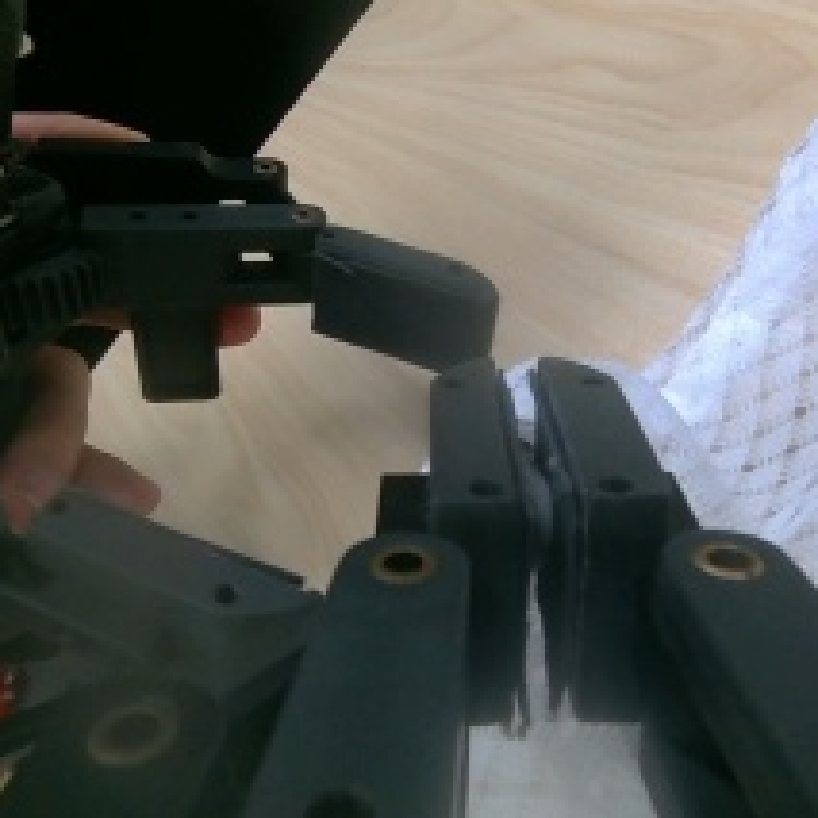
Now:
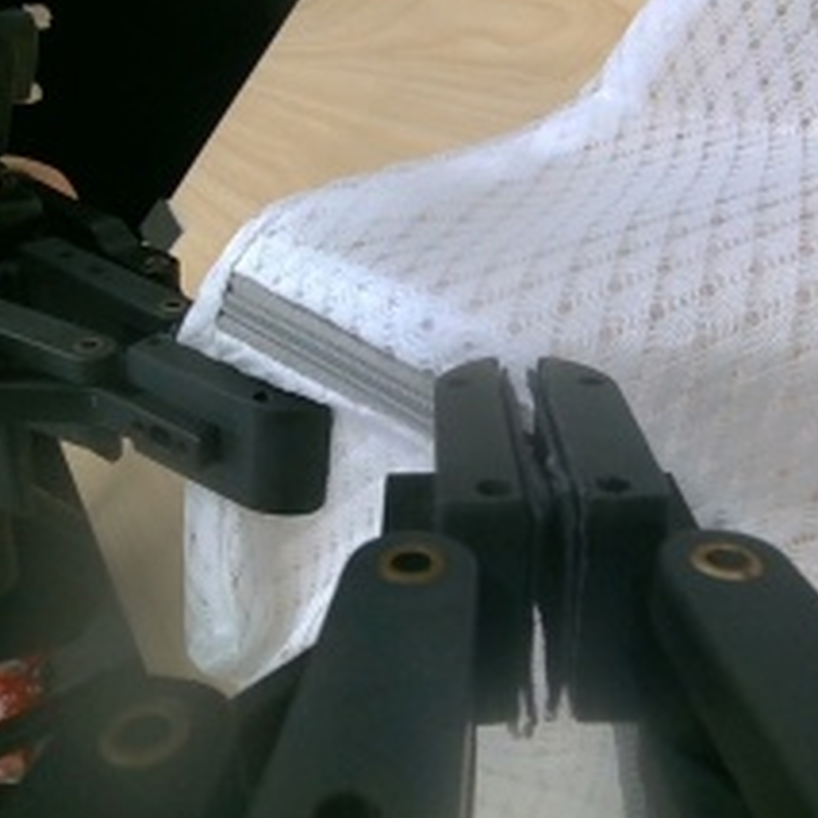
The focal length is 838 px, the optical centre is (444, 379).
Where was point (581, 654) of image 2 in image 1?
on the gripper
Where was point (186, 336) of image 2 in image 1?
moved
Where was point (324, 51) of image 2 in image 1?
[398, 68]
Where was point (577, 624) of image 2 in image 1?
on the gripper
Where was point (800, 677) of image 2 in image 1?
on the gripper
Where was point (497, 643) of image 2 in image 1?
on the gripper
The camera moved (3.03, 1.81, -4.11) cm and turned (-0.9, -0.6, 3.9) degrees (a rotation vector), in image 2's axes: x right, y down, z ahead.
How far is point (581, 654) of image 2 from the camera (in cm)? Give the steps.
In image 1: it moves with the camera, so can't triangulate
Depth ≈ 7.7 cm
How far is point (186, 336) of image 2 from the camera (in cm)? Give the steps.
In image 1: it moved, so can't triangulate
Depth ≈ 13.7 cm
